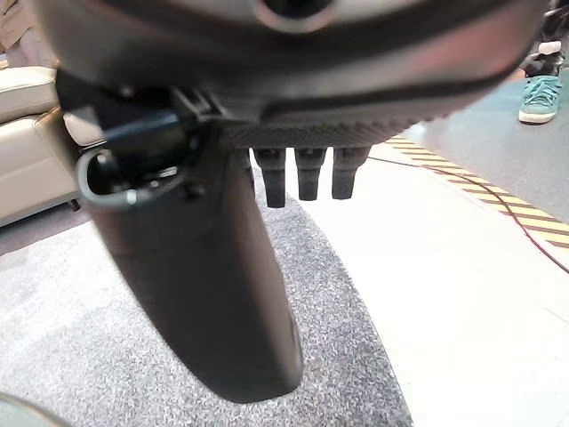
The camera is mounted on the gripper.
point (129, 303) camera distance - 22 in
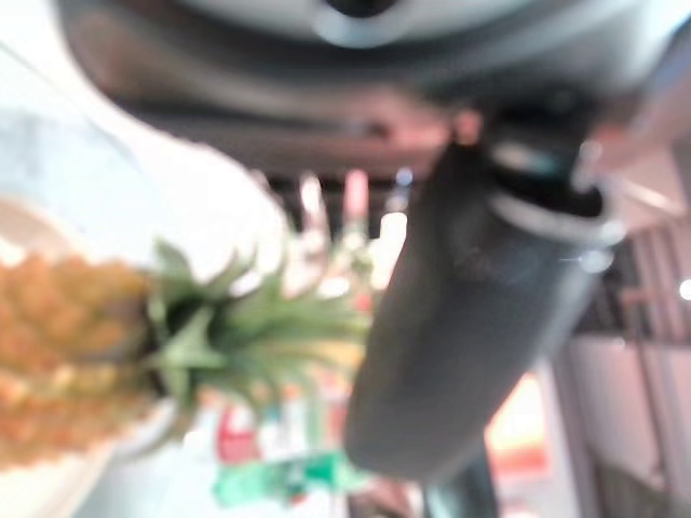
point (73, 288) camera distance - 5 in
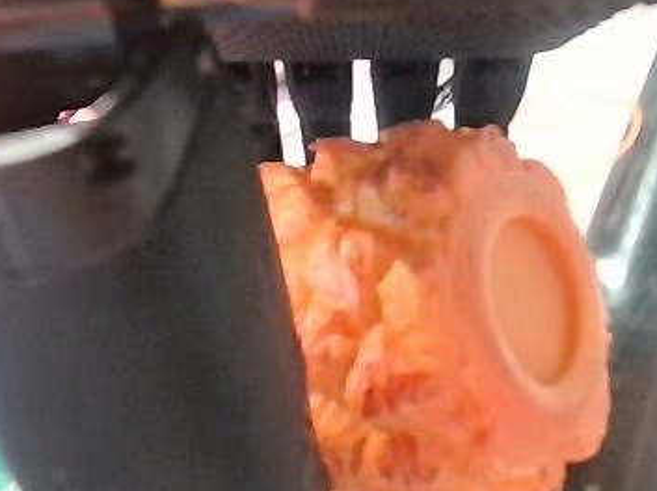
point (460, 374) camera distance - 4 in
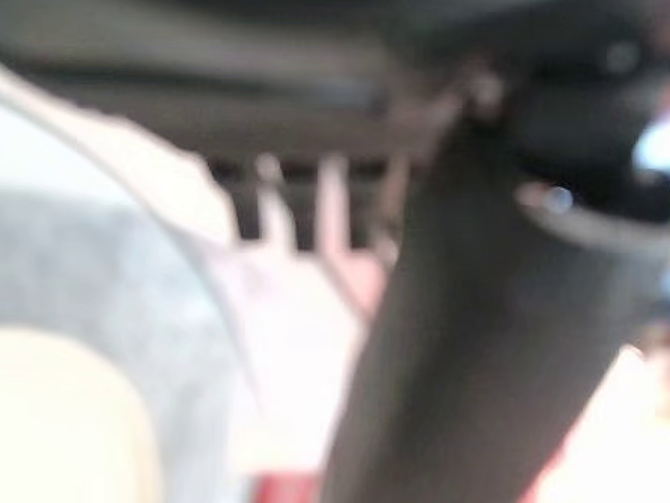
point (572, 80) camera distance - 2 in
